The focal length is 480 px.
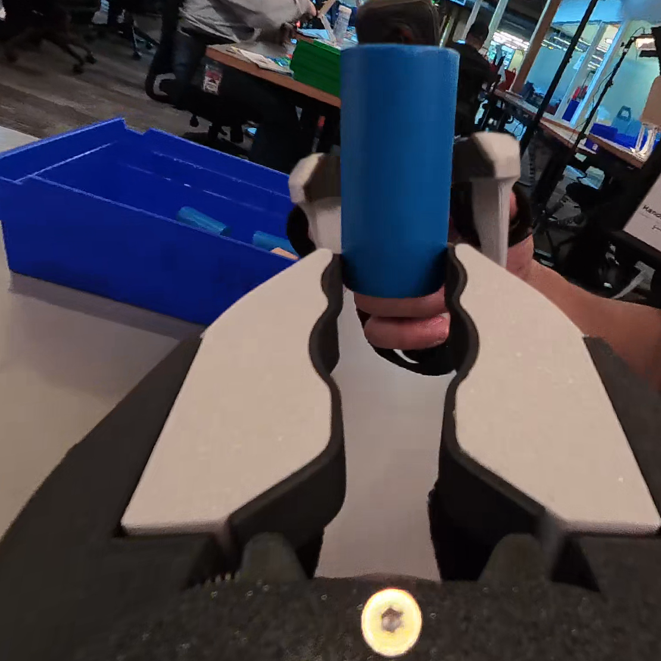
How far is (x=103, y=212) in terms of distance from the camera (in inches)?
16.22

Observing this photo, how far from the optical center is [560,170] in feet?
9.791

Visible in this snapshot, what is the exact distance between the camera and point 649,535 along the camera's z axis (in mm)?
58

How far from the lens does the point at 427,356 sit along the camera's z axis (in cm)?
26.3

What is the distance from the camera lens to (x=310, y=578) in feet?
1.023

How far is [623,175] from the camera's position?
234.7cm

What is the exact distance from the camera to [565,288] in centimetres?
35.6
